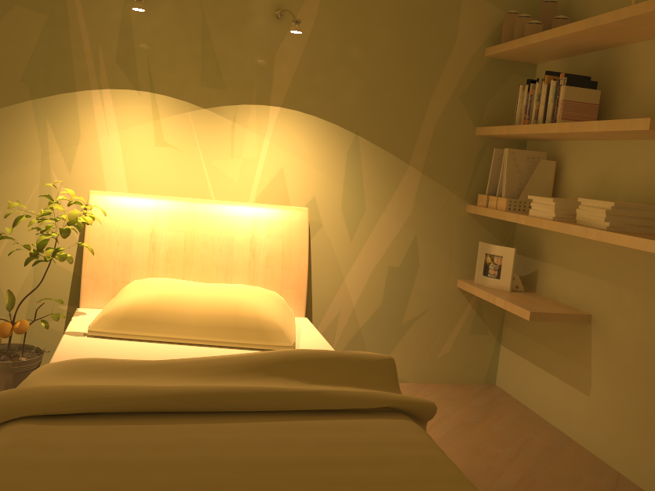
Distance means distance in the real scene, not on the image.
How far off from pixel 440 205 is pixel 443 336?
0.70 meters

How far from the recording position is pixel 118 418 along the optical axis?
179 centimetres

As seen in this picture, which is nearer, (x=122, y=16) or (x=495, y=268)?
(x=122, y=16)

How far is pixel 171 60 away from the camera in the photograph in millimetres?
3207

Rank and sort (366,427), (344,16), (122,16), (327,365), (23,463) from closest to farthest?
(23,463), (366,427), (327,365), (122,16), (344,16)

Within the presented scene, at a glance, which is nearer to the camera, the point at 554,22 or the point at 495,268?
the point at 554,22

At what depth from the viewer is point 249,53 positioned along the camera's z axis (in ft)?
10.8

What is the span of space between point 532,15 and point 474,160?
2.62 feet

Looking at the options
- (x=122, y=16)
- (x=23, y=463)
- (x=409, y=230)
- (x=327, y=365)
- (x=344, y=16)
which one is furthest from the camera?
(x=409, y=230)

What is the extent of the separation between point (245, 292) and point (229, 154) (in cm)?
78

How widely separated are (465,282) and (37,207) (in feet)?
6.93

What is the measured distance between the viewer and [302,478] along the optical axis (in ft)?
5.08

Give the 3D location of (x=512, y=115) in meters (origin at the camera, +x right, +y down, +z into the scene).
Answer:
(0.97, -0.68, 3.64)

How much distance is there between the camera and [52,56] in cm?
309

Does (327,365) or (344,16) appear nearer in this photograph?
(327,365)

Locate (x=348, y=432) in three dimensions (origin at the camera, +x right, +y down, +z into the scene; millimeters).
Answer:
(56, 495, 1840)

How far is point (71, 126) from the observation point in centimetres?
315

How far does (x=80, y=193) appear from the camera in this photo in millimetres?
3194

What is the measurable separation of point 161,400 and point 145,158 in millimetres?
1700

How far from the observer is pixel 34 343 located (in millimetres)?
3239

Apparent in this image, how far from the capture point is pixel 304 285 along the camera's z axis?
10.8ft

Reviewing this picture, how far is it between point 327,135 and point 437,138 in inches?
22.8

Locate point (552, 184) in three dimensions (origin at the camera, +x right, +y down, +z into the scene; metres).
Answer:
(1.08, -0.29, 3.34)
